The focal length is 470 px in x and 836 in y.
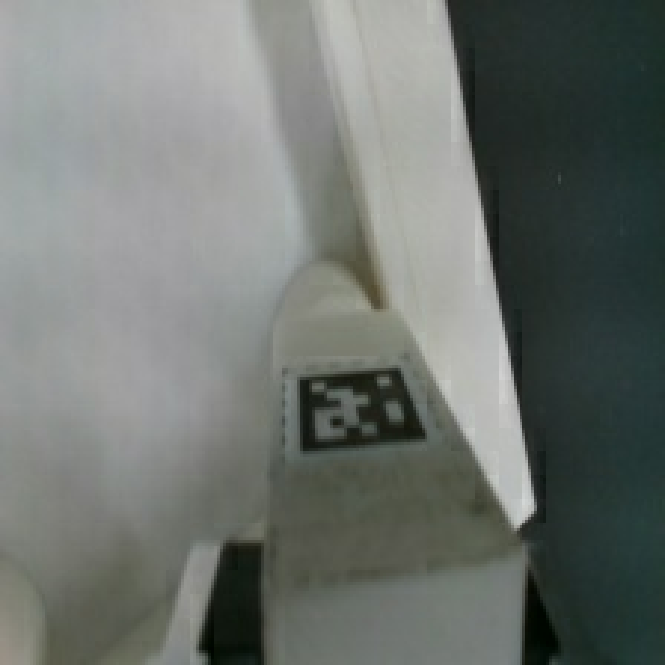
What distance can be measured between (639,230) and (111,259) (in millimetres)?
173

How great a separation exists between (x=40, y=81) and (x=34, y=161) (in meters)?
0.01

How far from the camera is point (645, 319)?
17.1 centimetres

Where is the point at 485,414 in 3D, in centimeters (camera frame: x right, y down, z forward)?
(4.2, 1.4, 13.4)

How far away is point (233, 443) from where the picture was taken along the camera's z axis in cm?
14.9

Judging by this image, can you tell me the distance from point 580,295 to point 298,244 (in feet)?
0.33

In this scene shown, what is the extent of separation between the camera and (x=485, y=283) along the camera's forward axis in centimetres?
12.7

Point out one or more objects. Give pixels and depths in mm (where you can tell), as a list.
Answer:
- leg (357, 446)
- black table (580, 238): 161 mm

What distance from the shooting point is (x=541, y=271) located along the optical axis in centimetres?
16.1

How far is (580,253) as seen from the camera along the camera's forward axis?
0.532 feet

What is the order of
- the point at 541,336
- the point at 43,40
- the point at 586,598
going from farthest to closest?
the point at 586,598 → the point at 541,336 → the point at 43,40

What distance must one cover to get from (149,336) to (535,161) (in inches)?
4.96

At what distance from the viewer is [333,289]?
5.17 inches

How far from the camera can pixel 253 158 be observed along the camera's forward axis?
0.14m

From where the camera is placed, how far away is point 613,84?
0.506 feet

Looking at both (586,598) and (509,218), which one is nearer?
(509,218)

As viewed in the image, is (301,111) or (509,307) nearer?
(301,111)

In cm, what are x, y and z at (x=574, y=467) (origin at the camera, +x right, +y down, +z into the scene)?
(8.8, 2.9, 17.6)
